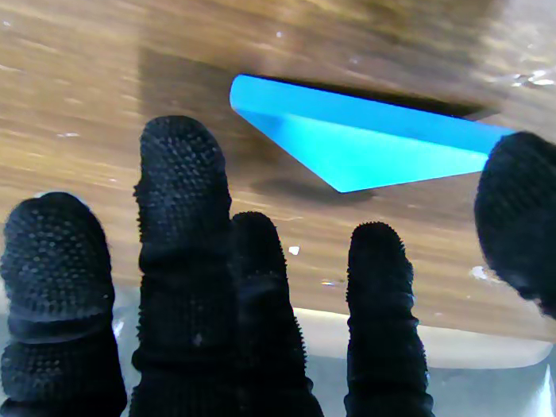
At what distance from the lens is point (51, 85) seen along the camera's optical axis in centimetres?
10.0

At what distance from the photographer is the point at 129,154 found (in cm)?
12.7

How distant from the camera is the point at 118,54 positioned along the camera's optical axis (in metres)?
0.091

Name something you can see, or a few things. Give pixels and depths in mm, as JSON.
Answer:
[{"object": "blue triangle", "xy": [368, 141], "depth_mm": 103}]

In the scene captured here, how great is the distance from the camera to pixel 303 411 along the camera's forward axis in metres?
0.098

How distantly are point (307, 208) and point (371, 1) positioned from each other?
0.086 metres

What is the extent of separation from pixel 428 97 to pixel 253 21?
1.68 inches

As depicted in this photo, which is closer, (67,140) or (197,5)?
(197,5)

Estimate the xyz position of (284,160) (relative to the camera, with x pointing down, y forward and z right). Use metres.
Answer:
(-0.014, 0.128, 0.002)

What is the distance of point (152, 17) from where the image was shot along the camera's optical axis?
0.083 metres

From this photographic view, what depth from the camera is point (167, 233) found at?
7.7 centimetres

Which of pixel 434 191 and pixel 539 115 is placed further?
pixel 434 191

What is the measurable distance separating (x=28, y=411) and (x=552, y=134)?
0.435ft

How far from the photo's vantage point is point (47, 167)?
0.445ft

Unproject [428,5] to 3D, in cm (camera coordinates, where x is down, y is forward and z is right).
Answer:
(-3.5, 8.0, 2.6)

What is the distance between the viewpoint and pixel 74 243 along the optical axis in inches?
3.07

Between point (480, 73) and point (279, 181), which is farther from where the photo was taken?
point (279, 181)
